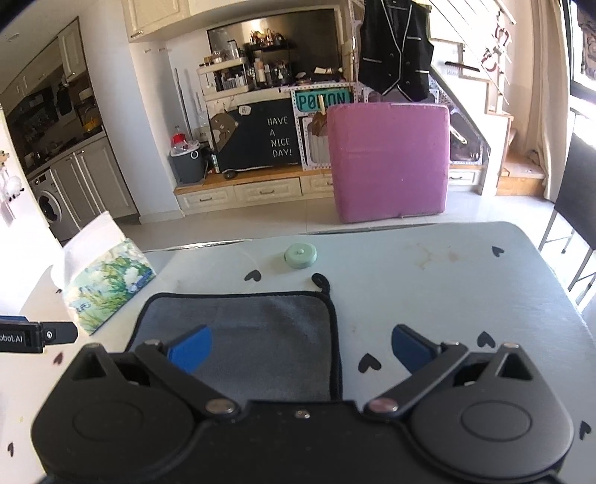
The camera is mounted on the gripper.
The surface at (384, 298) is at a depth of 37.2cm.
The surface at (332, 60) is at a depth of 169.4cm.
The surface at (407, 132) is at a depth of 142.7cm.
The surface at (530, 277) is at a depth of 34.9cm.
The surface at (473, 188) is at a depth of 191.6cm.
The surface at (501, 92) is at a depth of 132.6cm.
